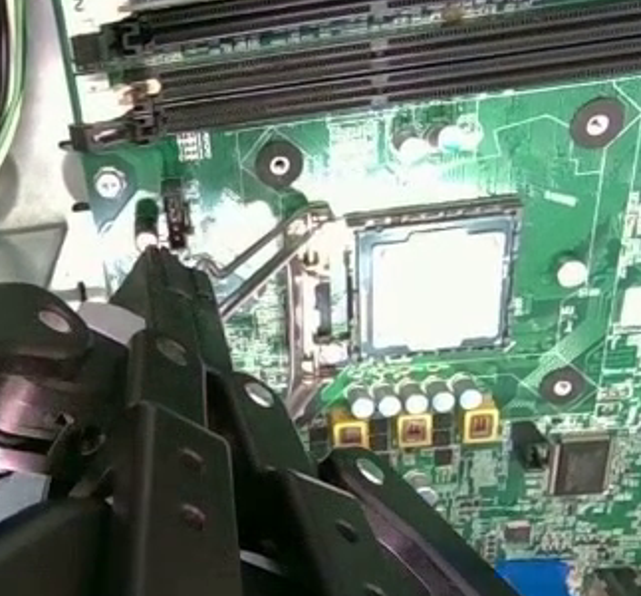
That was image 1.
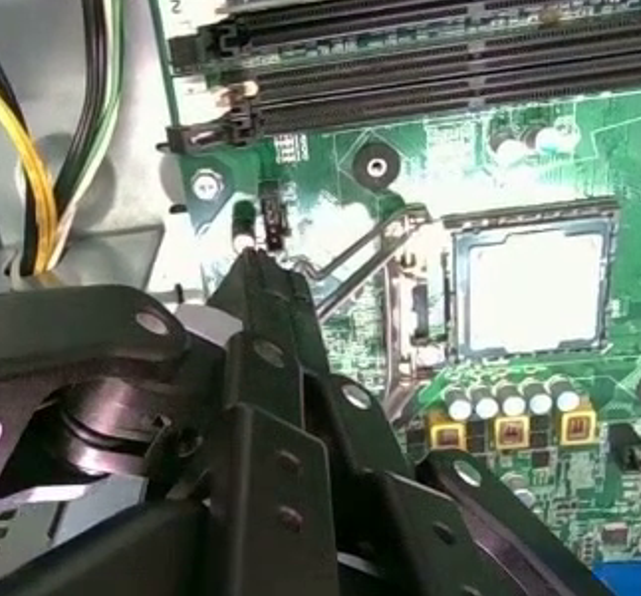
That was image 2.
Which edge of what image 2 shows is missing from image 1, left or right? Left
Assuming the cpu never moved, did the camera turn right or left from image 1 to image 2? Left
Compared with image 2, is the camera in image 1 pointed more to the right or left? Right
